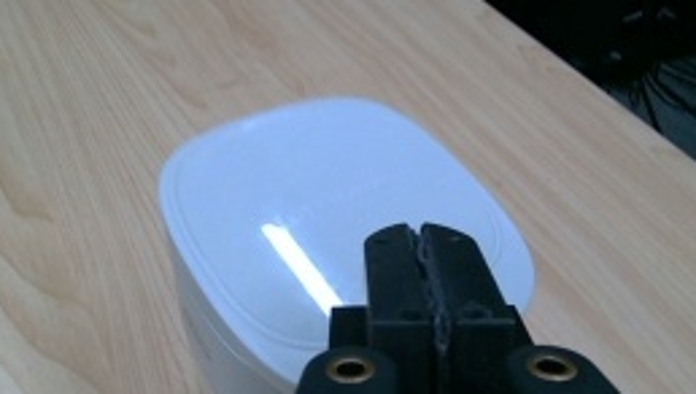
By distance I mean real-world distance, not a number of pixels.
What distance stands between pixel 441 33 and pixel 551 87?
0.293ft

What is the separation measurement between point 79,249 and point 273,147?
0.564 ft

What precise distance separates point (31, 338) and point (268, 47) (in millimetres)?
235

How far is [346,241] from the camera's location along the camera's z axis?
0.353 ft

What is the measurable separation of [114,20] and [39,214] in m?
0.172

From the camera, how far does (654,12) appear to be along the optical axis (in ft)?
5.251

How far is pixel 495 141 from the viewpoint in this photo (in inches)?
13.73

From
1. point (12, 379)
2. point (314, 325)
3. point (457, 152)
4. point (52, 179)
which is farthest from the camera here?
point (457, 152)

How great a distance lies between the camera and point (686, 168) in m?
0.348

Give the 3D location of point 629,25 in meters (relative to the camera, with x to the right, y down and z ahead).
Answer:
(0.758, -0.459, 1.573)

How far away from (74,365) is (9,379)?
23 mm

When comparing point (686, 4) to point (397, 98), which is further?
point (686, 4)

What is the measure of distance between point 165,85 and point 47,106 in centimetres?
6.5

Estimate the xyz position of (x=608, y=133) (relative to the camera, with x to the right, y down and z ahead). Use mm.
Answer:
(164, -40, 366)

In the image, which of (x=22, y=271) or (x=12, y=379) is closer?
(x=12, y=379)

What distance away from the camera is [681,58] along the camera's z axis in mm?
1716

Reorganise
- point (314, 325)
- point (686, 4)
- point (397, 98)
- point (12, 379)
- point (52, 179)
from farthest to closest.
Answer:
point (686, 4) > point (397, 98) > point (52, 179) > point (12, 379) > point (314, 325)

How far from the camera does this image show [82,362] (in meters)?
0.227

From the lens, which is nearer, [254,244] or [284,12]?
[254,244]

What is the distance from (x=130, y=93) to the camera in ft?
1.130

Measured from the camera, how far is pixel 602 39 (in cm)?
151.2

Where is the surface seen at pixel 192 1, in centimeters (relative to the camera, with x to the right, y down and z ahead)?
(-10.8, -13.7, 42.3)

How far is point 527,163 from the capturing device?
13.33 inches
